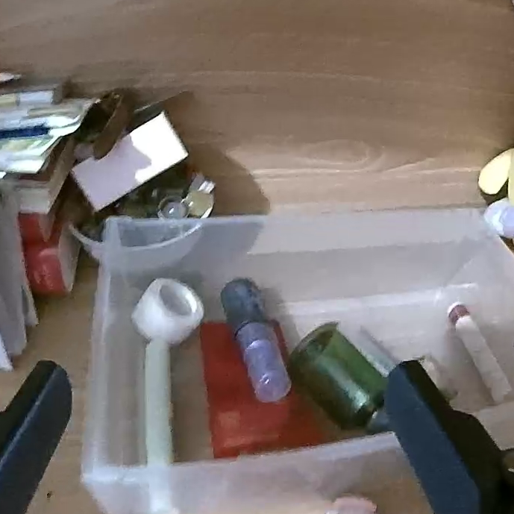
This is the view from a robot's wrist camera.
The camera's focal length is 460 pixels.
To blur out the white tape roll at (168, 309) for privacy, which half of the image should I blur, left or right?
Left.

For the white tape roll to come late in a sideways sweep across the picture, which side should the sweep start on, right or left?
Right.

